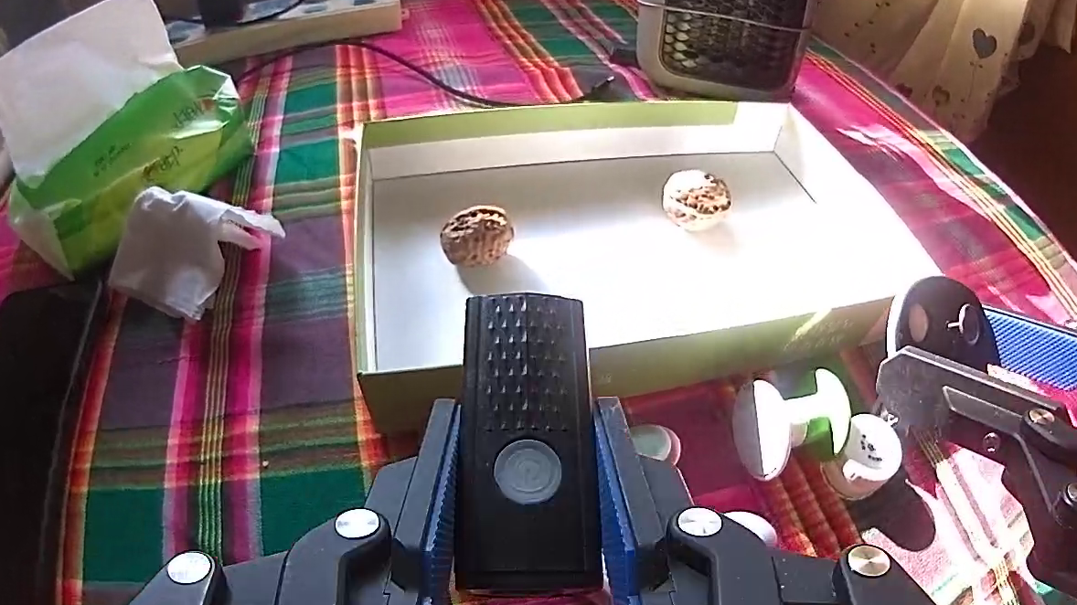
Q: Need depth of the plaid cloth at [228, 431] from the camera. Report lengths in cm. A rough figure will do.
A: Its depth is about 18 cm.
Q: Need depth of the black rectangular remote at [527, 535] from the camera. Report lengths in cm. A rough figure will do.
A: Its depth is about 9 cm.
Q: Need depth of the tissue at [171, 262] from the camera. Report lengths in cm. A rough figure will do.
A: Its depth is about 21 cm.
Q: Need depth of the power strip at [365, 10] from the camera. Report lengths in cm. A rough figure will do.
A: Its depth is about 40 cm.
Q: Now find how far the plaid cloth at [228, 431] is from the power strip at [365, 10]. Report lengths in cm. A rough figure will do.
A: Close to 35 cm.
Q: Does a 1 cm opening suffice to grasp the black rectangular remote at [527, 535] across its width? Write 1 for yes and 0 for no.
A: 0
